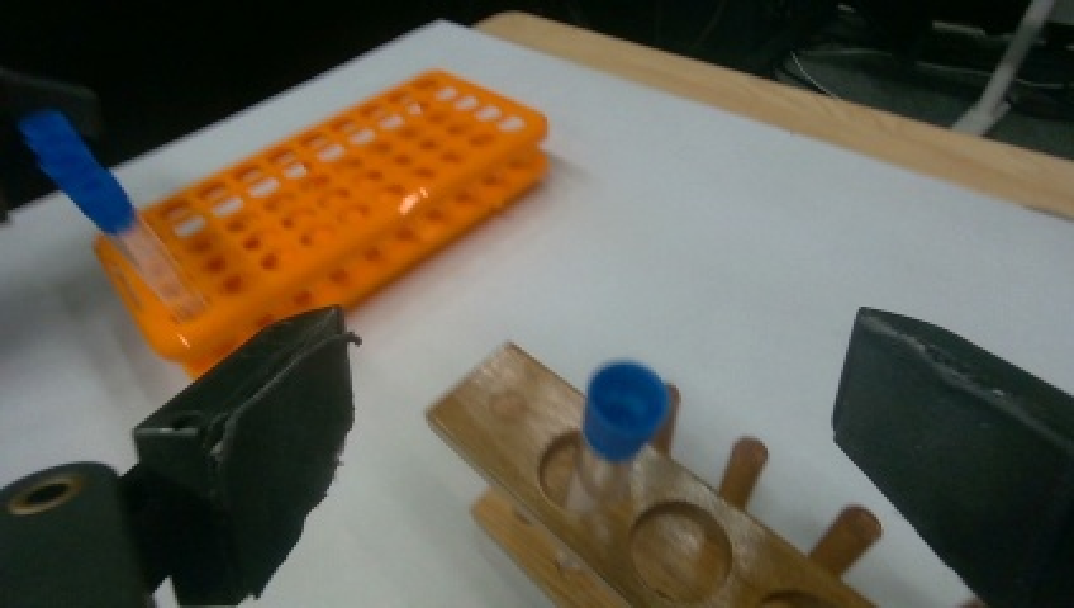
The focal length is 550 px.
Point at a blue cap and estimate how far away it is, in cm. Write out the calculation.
Location: (629, 391)
Edge pixels: (600, 455), (643, 369)
Size in the image = √((643 − 600)² + (455 − 369)²) = 96 px
Physical size ≈ 2.0 cm
Depth = focal length × physical size ÷ size in the image = 550 × 2.0 ÷ 96 = 11.5 cm
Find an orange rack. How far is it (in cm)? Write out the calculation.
Location: (292, 234)
Edge pixels: (131, 313), (539, 115)
Size in the image = √((539 − 131)² + (313 − 115)²) = 454 px
Physical size ≈ 24.0 cm
Depth = focal length × physical size ÷ size in the image = 550 × 24.0 ÷ 454 = 29.1 cm
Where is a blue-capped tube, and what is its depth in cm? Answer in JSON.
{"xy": [87, 183], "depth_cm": 20.2}
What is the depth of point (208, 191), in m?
0.326
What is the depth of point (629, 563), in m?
0.125
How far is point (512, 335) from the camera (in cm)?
28.6
